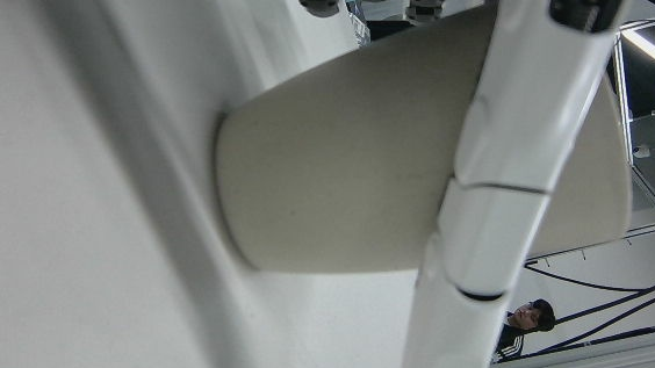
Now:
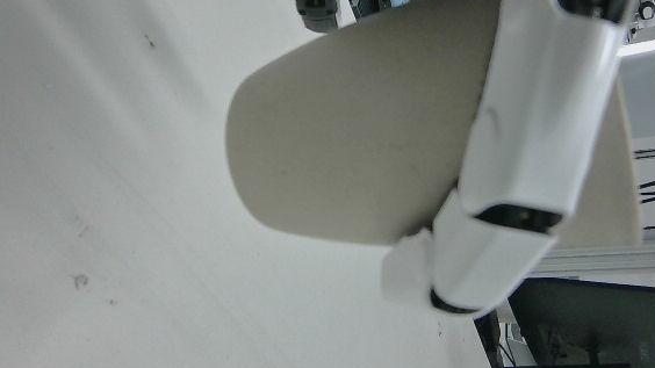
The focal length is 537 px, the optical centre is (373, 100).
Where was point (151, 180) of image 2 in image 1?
[323, 347]
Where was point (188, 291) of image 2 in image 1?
out of view
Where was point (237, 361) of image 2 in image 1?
out of view
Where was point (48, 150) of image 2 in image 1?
[249, 320]
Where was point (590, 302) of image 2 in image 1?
out of view
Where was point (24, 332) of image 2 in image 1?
out of view
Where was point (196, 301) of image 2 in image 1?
out of view
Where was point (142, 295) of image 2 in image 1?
out of view
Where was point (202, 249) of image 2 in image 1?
out of view
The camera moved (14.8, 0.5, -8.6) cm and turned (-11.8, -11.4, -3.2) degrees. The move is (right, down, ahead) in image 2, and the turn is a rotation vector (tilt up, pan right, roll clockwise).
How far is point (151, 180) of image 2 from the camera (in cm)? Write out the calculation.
Same point in image 1: (323, 347)
Lens distortion: small
Without the rotation = (323, 347) rotated by (11.8, 11.4, 3.2) degrees = (420, 223)
Parallax in x = 420 - 151 = 269 px
Pixels from centre = 420 - 373 = 47 px
Depth = (focal length · move right - pixels from centre · move ahead) / parallax = (537 · 14.8 - 47 · (-8.6)) / 269 = (7947.6 - (-404.2)) / 269 = 8351.8 / 269 = 31.0 cm
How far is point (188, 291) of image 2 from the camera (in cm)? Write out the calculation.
Same point in image 1: out of view, so can't triangulate
Depth ≈ 32.4 cm
